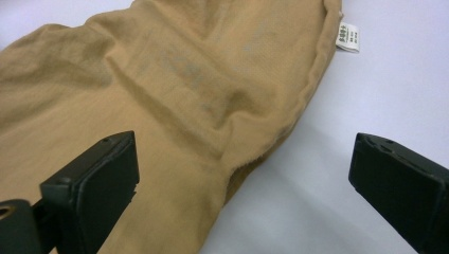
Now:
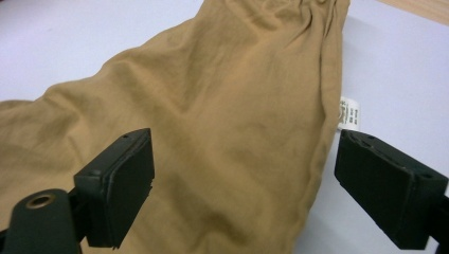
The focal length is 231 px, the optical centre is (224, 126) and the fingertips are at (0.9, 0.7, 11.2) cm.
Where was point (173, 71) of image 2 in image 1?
[193, 3]
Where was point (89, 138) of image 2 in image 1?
[125, 55]
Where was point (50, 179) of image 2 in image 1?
[92, 93]
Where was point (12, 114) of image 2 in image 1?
[62, 33]
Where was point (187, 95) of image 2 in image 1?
[207, 24]
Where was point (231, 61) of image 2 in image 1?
out of view
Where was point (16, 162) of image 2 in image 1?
[64, 77]
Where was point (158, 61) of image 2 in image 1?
out of view
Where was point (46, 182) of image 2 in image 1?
[88, 95]
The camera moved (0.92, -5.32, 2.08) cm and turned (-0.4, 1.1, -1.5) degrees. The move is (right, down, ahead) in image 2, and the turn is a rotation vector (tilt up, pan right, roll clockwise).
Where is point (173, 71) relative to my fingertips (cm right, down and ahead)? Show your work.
Same point in image 1: (193, 3)
Lens distortion: small
Without the rotation = (193, 3) rotated by (0.4, -1.1, 1.5) degrees = (192, 0)
Shift in y = 0 - 71 = -71 px
Pixels from centre = 0 - 126 = -126 px
Depth = (focal length × move down - pixels from centre × move ahead) / shift = (231 × (-5.32) - (-126) × 2.08) / (-71) = (-1228.92 - (-262.08)) / (-71) = -966.84 / (-71) = 13.6 cm
Right of the camera = (x - centre x) × depth / focal length = (173 - 224) × 13.6 / 231 = -3.0 cm
Down from the camera = (y - centre y) × depth / focal length = (71 - 126) × 13.6 / 231 = -3.2 cm
Offset = (right, down, depth) - fingertips = (-3.0, -3.2, 13.6) - (0.9, 0.7, 11.2) = (-3.9, -3.9, 2.4) cm
Would closing now pinch that exact spot? no
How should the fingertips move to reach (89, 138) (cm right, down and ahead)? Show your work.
Same point in image 1: (125, 55)
Lens distortion: small
Without the rotation = (125, 55) rotated by (0.4, -1.1, 1.5) degrees = (121, 50)
Shift in y = 50 - 138 = -88 px
Pixels from centre = 50 - 126 = -76 px
Depth = (focal length × move down - pixels from centre × move ahead) / shift = (231 × (-5.32) - (-76) × 2.08) / (-88) = (-1228.92 - (-158.08)) / (-88) = -1070.84 / (-88) = 12.2 cm
Right of the camera = (x - centre x) × depth / focal length = (89 - 224) × 12.2 / 231 = -7.1 cm
Down from the camera = (y - centre y) × depth / focal length = (138 - 126) × 12.2 / 231 = 0.6 cm
Offset = (right, down, depth) - fingertips = (-7.1, 0.6, 12.2) - (0.9, 0.7, 11.2) = (-8.0, -0.1, 1.0) cm
Would closing now pinch that exact spot? no
